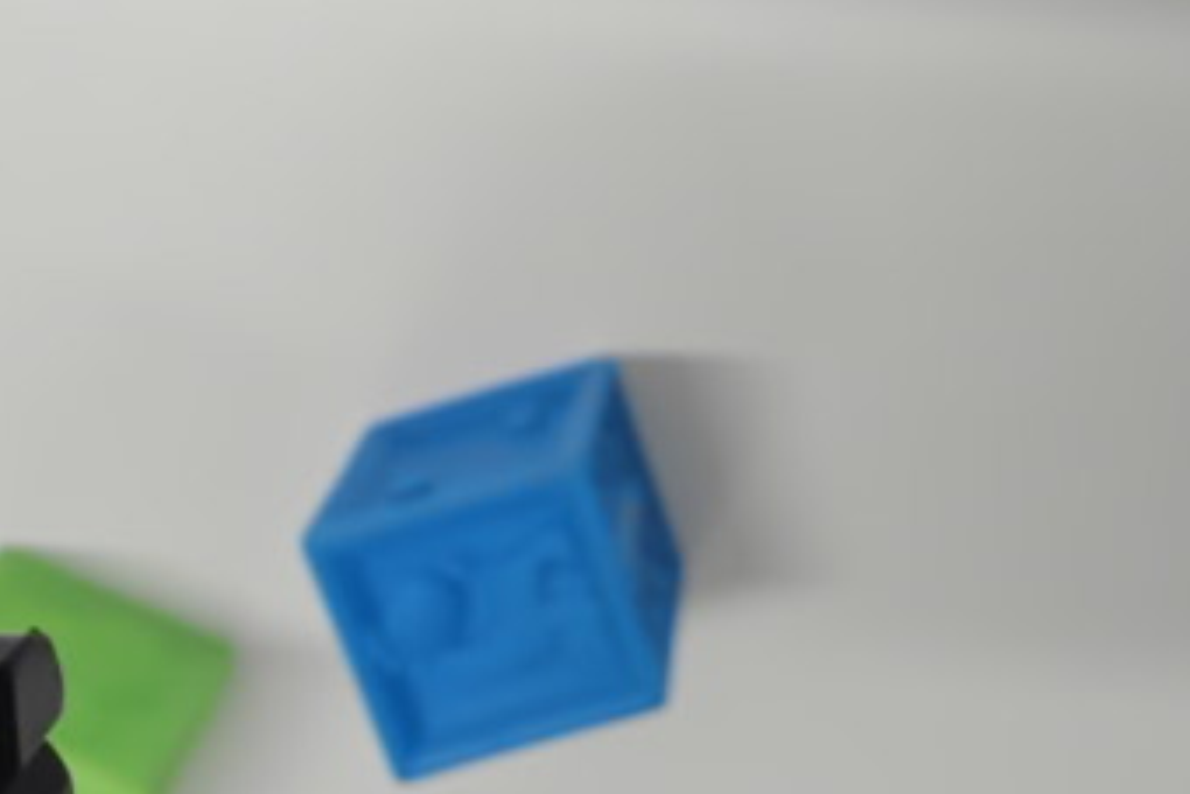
Query: Tell me the distance between the camera and the green cube @ (x=141, y=673).
Options: 36.5 centimeters | 15.3 centimeters | 23.6 centimeters
Result: 36.5 centimeters
Query: What's the minimum gripper opening that fits around the blue cube @ (x=491, y=547)?
Options: 7.0 centimeters | 4.1 centimeters
Result: 7.0 centimeters
